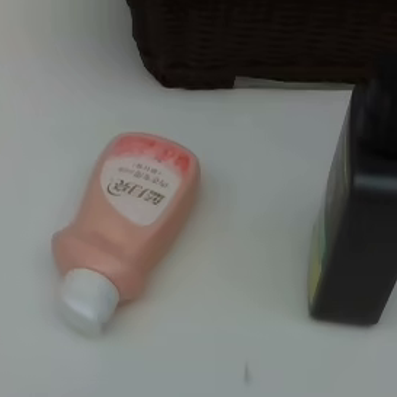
[request] How much is the distance from the dark green pump bottle near x=377, y=217 to the pink tube near x=124, y=226? (in centimeters) Just the number.
[reply] 12.5
[request] Width across the pink tube near x=124, y=226, please. (in centimeters) Just the number.
[reply] 4.8
[request] From this vantage point, how far off is the pink tube near x=124, y=226? (in centimeters) Just the number.
[reply] 42.7
[request] i need the depth for the dark green pump bottle near x=377, y=217
(in centimeters) Just the number.
[reply] 35.8
